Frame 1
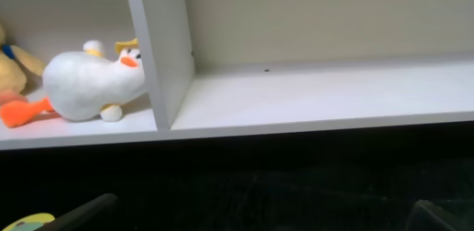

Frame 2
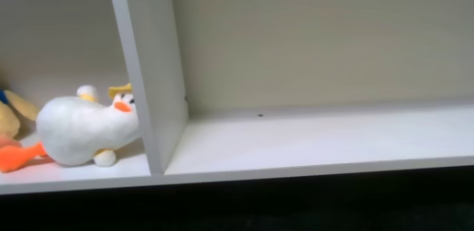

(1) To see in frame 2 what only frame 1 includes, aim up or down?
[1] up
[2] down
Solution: [2] down
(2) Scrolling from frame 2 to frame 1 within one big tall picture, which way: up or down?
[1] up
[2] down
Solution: [2] down
